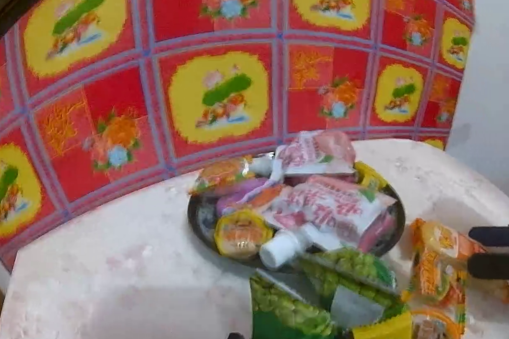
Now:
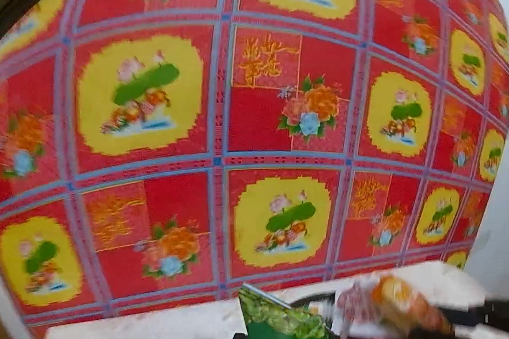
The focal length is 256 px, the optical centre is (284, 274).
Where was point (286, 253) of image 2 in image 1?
[228, 126]
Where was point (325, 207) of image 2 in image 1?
[262, 78]
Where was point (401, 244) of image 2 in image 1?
[359, 119]
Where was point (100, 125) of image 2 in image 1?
[44, 54]
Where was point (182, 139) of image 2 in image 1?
[113, 42]
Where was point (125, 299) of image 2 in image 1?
[80, 200]
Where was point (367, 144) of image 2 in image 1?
[297, 19]
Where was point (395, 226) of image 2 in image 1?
[348, 98]
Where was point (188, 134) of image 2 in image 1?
[118, 37]
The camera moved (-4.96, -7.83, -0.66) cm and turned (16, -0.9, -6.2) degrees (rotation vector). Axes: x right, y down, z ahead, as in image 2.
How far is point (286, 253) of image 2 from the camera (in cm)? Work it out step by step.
Match in image 1: (228, 126)
Lens distortion: too large to triangulate
Estimated depth ≈ 31.1 cm
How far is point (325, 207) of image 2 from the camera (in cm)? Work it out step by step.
Match in image 1: (262, 78)
Lens distortion: too large to triangulate
Estimated depth ≈ 29.4 cm
